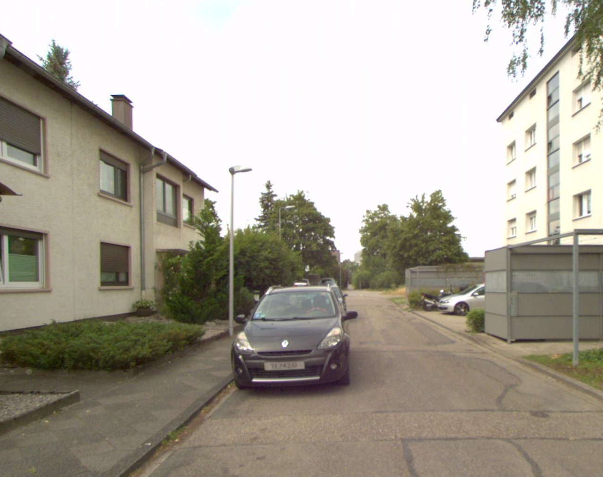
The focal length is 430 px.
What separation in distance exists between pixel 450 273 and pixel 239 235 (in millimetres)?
12731

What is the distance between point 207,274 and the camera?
40.5ft

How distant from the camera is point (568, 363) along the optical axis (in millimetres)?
6929

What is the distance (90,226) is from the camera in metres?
13.1

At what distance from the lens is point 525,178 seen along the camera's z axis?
27.6 m

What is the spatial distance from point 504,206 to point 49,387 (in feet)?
105

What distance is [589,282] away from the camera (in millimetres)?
9144

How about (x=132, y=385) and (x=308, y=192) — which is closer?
(x=132, y=385)

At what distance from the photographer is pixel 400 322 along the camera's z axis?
16.3 metres

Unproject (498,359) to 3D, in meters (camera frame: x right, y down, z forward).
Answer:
(4.25, 2.55, 8.38)

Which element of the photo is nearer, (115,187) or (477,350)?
(477,350)

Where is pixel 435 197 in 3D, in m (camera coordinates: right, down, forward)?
(9.95, -2.96, 30.40)

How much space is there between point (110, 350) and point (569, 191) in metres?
23.3

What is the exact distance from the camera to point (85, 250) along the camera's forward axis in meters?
12.8

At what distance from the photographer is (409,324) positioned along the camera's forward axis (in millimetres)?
15676

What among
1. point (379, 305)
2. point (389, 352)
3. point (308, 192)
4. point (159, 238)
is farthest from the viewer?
point (308, 192)

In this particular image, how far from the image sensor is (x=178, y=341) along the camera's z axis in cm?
814

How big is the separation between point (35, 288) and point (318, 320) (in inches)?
290

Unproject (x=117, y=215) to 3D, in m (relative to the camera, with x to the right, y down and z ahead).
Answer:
(-5.60, -0.62, 14.54)

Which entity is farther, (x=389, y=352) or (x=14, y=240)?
(x=14, y=240)

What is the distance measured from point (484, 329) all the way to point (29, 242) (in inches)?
458

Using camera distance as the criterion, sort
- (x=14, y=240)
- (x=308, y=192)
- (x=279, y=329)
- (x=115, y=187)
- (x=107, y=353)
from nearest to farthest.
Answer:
(x=279, y=329), (x=107, y=353), (x=14, y=240), (x=115, y=187), (x=308, y=192)

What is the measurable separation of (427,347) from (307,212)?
35753 mm
